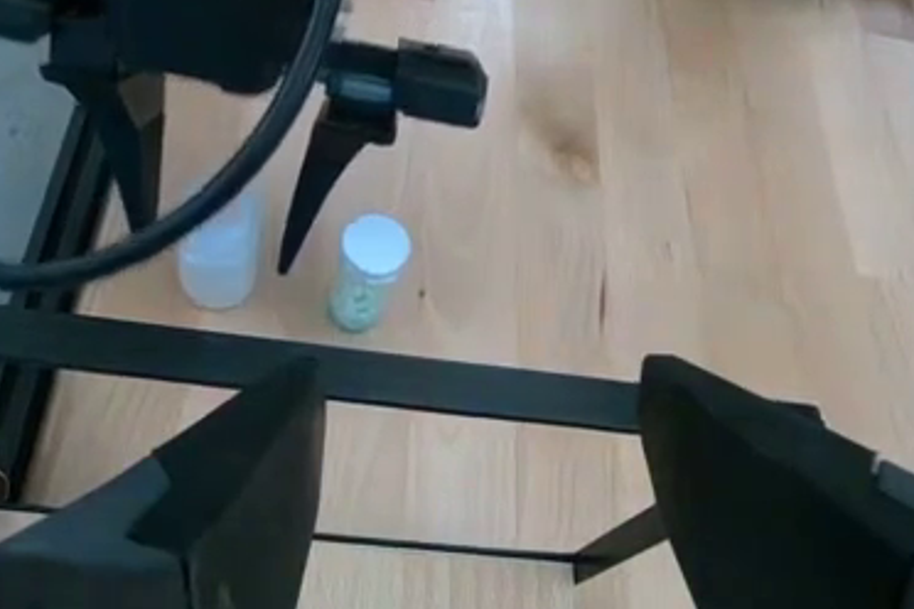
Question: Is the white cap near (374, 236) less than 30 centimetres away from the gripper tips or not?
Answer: yes

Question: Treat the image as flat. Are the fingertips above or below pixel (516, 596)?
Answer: above

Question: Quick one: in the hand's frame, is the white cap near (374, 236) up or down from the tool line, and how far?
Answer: 4.0 centimetres down

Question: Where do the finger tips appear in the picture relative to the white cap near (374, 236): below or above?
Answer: below

